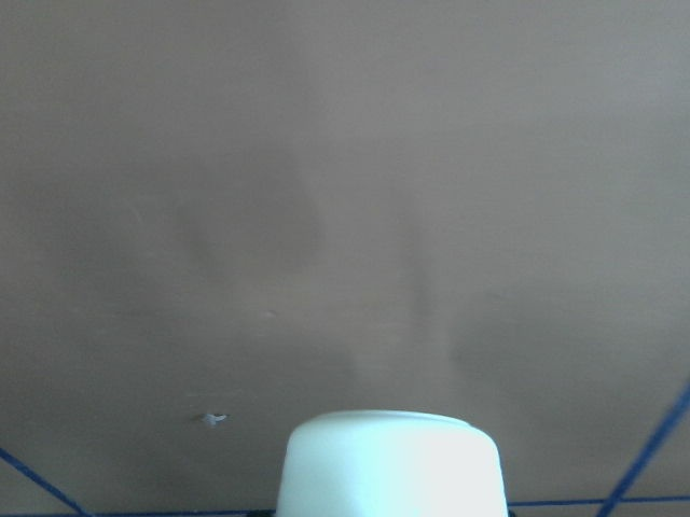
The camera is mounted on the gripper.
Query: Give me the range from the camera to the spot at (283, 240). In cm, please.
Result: 17.3
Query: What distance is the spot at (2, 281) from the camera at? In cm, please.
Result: 19.2
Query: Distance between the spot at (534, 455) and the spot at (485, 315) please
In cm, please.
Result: 14.8
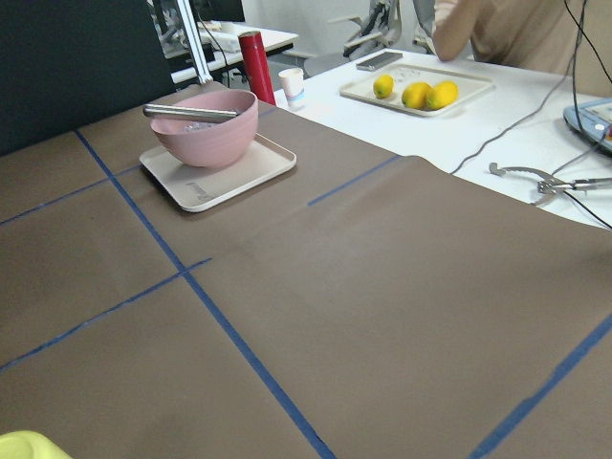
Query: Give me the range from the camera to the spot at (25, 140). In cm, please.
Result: 111.3
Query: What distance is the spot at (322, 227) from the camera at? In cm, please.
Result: 61.8
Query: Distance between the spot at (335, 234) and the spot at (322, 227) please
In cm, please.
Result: 2.7
